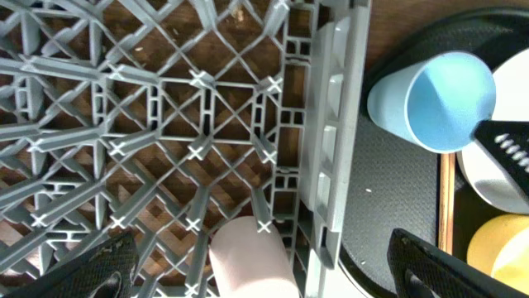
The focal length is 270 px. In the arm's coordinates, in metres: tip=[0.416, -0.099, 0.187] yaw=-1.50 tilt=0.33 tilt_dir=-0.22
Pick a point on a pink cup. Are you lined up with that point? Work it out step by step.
Pink cup: at (247, 258)
Going straight down, the gripper lands at: (246, 157)
Gap right in the image ≈ -0.001 m
Gap up in the image ≈ -0.071 m
Image right, in the arm's axes = (cos(yaw), sin(yaw)) = (cos(-1.50), sin(-1.50)) = (0.071, -0.997)
Image up, in the arm's axes = (-sin(yaw), cos(yaw)) = (0.997, 0.071)
Move = gap right · image right + gap up · image up = -0.001 · (0.071, -0.997) + (-0.071) · (0.997, 0.071) = (-0.071, -0.004) m
Target = tip + move = (0.416, -0.099) + (-0.071, -0.004) = (0.345, -0.103) m
Distance to move = √((-0.071)² + (-0.004)²) = 0.071 m
Lined up (within 0.02 m)? 0.071 ≥ 0.02, so no
